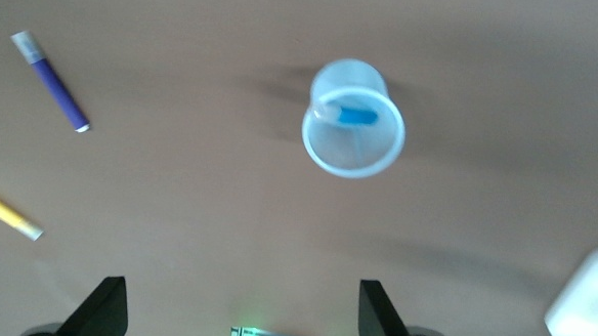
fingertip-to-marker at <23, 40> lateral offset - Left by 27.6 centimeters
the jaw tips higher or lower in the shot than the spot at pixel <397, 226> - Lower
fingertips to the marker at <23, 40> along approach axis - 31.3 centimeters
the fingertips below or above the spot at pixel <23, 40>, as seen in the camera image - Below
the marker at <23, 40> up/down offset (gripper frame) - Up by 14.6 centimeters
